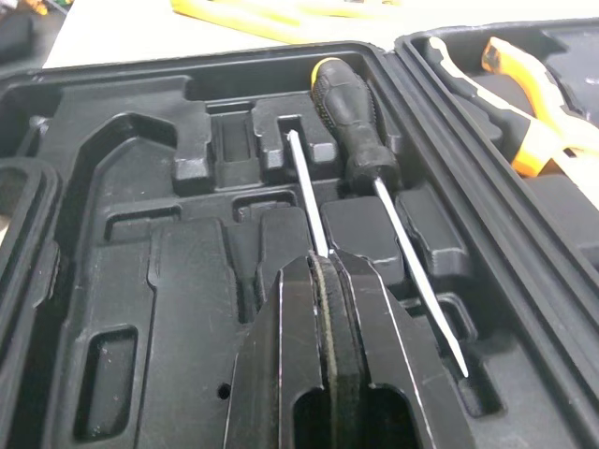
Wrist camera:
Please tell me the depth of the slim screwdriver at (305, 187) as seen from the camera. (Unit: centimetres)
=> 13.8 centimetres
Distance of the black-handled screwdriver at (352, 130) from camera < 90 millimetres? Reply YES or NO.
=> NO
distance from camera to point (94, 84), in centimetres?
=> 18.1 centimetres
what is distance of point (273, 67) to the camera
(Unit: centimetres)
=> 18.9 centimetres
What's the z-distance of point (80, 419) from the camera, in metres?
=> 0.099 metres
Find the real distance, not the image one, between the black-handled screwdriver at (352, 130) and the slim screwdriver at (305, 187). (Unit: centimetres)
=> 3.6 centimetres
